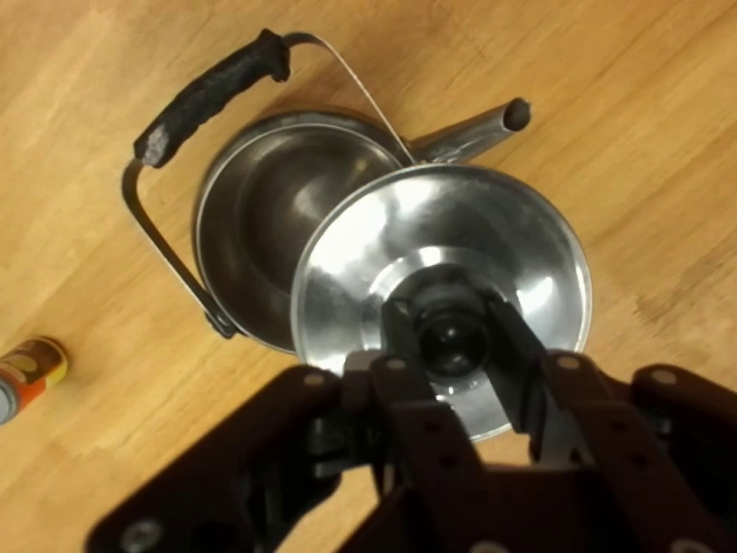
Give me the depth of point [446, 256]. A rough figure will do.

0.17 m

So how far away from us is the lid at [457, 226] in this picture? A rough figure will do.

0.17 m

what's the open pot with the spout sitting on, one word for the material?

wood

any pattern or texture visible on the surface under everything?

It has light brown grain streaks running diagonally.

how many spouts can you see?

just one

